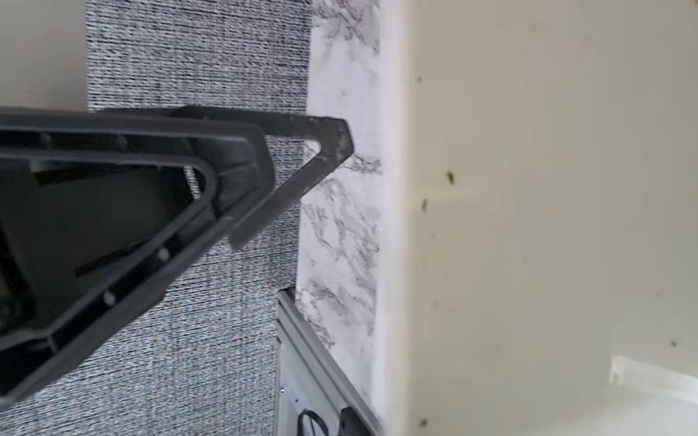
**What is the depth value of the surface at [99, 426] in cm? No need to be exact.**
From where the picture was taken, the surface at [99, 426] is about 64 centimeters away.

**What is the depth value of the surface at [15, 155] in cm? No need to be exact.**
From where the picture was taken, the surface at [15, 155] is about 11 centimeters away.

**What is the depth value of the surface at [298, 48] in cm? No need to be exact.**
From where the picture was taken, the surface at [298, 48] is about 58 centimeters away.

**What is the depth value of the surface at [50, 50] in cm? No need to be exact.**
From where the picture was taken, the surface at [50, 50] is about 15 centimeters away.

